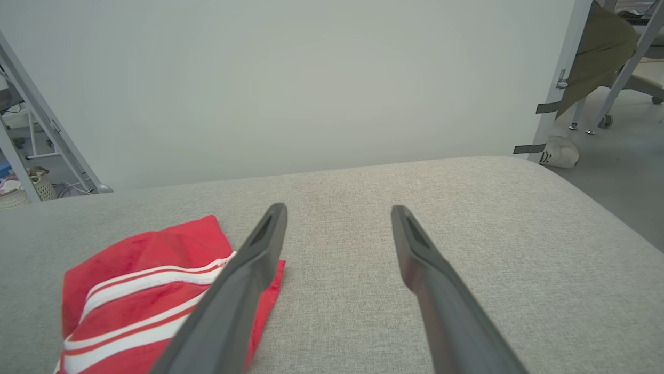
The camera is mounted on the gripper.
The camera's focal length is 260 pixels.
(1) Is the surface at (375, 195) nearer the camera than the surface at (541, 236) is? Yes or no?
Solution: No
(2) I need the actual distance from the surface at (550, 105) to the surface at (111, 41), not the on-screen one. Measure in centimeters. Just the number.
Solution: 93.1
(3) Which is the far one, the surface at (111, 41) or the surface at (614, 141)?
Solution: surface at (614, 141)
